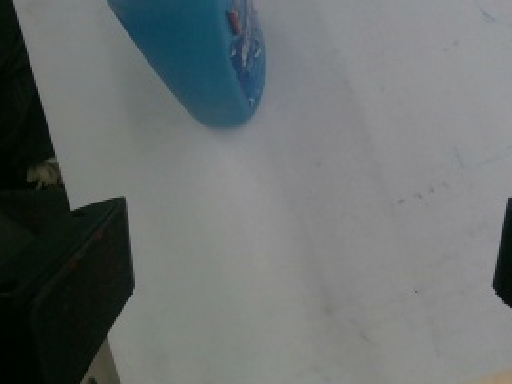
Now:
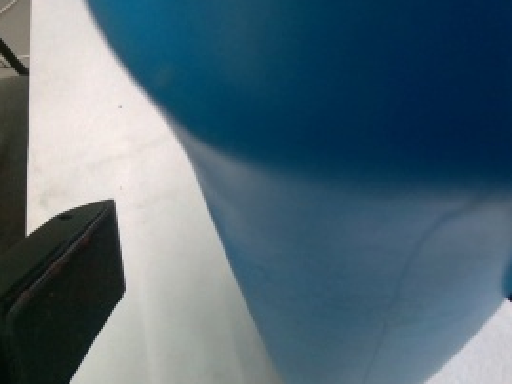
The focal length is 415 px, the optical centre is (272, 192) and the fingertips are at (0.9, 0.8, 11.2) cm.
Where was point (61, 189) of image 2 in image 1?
[40, 0]
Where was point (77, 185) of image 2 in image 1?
out of view
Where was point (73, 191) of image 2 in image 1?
[49, 2]
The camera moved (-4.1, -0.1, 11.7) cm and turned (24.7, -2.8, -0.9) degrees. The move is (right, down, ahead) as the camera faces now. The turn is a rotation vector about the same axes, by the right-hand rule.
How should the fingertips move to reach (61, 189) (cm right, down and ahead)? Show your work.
Same point in image 1: (40, 0)
Lens distortion: small, but there's too little parallax to triangulate reliably
Depth by eye ≈ 21.3 cm
Right of the camera = (x - centre x) × depth / focal length = (61 - 272) × 21.3 / 415 = -10.8 cm
Down from the camera = (y - centre y) × depth / focal length = (189 - 192) × 21.3 / 415 = -0.2 cm
From the fingertips = (right, down, depth) - fingertips = (-10.8, -0.2, 21.3) - (0.9, 0.8, 11.2) = (-11.7, -1.0, 10.1) cm
Is that point where the fingertips would close? no
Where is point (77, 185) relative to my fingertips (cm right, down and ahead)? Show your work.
Same point in image 1: out of view, so can't triangulate
Depth by eye ≈ 21.4 cm
Right of the camera = (x - centre x) × depth / focal length = (77 - 272) × 21.4 / 415 = -10.1 cm
Down from the camera = (y - centre y) × depth / focal length = (185 - 192) × 21.4 / 415 = -0.4 cm
From the fingertips = (right, down, depth) - fingertips = (-10.1, -0.4, 21.4) - (0.9, 0.8, 11.2) = (-11.0, -1.2, 10.2) cm
Is that point where the fingertips would close? no
